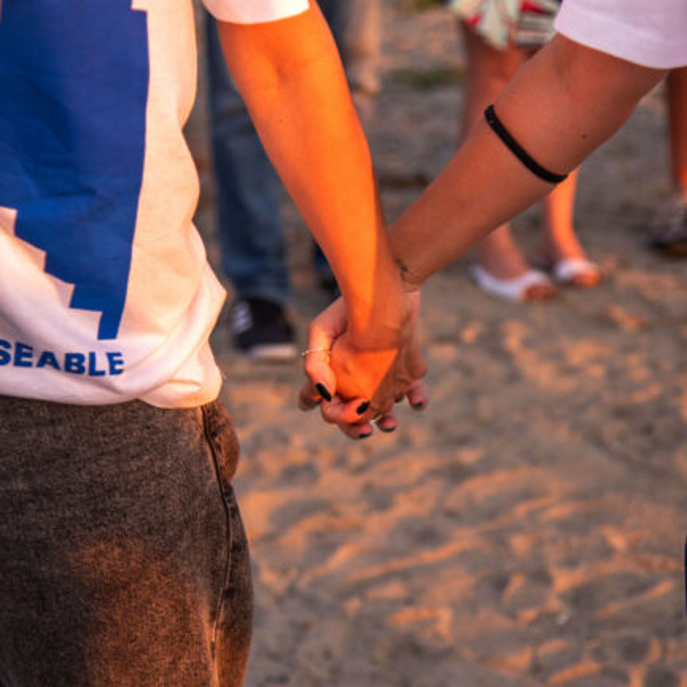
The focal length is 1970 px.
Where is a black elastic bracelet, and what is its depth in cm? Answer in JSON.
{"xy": [519, 148], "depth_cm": 142.6}
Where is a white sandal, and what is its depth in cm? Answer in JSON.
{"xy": [514, 285], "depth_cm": 357.2}
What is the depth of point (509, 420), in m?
3.013
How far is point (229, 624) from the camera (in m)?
1.420
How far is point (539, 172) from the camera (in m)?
1.440
